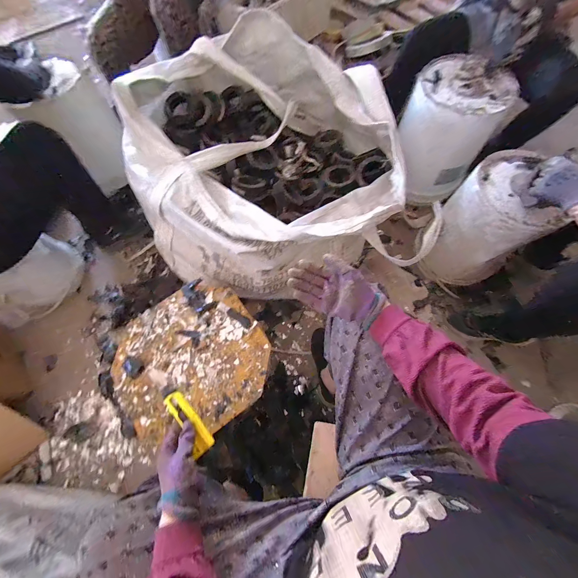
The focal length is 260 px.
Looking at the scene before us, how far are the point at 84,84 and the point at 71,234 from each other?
0.600m

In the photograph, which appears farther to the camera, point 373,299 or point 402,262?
point 402,262

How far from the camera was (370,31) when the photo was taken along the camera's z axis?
3.593 ft

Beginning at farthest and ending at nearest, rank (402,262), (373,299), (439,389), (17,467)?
(17,467) → (402,262) → (373,299) → (439,389)

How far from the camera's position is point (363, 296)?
0.458m

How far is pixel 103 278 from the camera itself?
3.489 ft

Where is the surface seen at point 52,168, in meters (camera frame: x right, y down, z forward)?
(-0.826, -0.420, 0.925)

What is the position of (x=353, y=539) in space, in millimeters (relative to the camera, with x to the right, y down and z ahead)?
(69, 267, 282)

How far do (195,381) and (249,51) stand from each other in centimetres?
119.3

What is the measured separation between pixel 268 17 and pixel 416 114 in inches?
24.45

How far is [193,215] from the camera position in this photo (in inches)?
28.76

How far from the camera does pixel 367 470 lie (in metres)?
0.432

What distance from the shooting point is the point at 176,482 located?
405 millimetres

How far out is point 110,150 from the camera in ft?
3.799

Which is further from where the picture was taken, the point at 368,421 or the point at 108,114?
the point at 108,114

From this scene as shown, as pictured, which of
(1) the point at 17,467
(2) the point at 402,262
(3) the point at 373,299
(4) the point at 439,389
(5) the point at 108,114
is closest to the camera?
(4) the point at 439,389

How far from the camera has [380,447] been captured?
45.3 cm

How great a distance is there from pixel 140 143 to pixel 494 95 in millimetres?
1093

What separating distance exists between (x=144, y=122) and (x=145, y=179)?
0.542ft

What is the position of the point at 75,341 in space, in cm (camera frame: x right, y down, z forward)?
(-78.7, 19.2, 97.6)

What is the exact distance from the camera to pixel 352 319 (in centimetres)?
47.2

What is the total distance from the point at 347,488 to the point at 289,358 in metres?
0.532

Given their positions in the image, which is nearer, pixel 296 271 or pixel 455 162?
pixel 296 271
